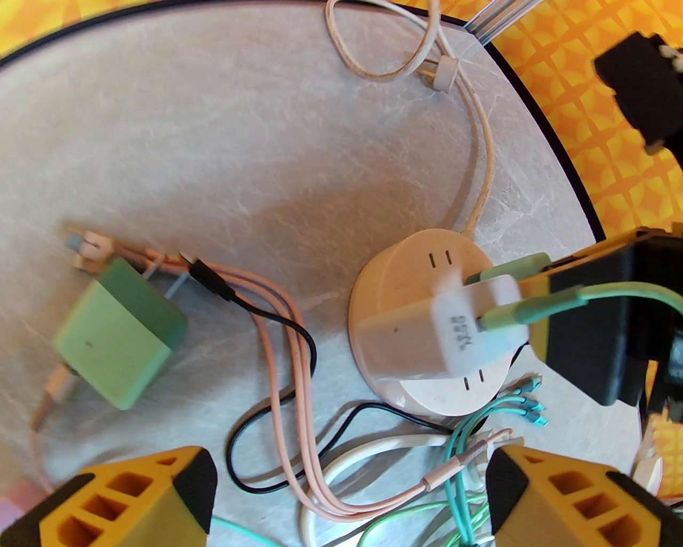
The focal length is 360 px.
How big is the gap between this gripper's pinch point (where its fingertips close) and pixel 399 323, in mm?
60

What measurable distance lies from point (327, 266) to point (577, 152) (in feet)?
1.507

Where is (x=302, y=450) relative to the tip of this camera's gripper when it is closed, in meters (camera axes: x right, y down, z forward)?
(-0.013, 0.029, 0.061)

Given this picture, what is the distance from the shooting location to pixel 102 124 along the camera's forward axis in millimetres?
143

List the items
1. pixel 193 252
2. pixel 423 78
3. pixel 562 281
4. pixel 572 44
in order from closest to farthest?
1. pixel 562 281
2. pixel 193 252
3. pixel 423 78
4. pixel 572 44

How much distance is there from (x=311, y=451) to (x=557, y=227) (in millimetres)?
327

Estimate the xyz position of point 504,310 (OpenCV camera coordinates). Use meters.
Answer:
(0.054, 0.008, 0.110)

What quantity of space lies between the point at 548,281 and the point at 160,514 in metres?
0.143

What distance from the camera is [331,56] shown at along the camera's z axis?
0.757 ft

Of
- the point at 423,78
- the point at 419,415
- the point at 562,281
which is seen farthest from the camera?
the point at 423,78

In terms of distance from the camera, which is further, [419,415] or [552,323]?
[419,415]

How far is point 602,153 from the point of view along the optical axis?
0.378m

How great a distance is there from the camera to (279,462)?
0.151m

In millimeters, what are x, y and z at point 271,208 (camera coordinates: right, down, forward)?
(-36, -40, 180)

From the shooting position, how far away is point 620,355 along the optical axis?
0.311 feet

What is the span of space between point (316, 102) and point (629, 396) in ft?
0.772

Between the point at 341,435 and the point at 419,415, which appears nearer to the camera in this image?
the point at 341,435

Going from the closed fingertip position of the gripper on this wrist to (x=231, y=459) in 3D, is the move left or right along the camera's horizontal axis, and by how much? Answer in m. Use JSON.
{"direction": "left", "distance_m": 0.044}

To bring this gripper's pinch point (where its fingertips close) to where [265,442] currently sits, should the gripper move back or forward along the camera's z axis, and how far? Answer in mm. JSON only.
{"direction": "forward", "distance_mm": 59}

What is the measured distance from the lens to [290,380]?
0.164 m

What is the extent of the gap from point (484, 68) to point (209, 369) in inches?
17.08

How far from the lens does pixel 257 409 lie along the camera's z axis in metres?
0.154

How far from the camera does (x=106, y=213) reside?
139 mm

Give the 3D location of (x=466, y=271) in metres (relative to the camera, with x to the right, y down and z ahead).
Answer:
(0.069, -0.009, 0.191)

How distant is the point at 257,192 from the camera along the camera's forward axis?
0.179 meters

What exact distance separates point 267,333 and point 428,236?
0.317 ft

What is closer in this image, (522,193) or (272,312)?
(272,312)
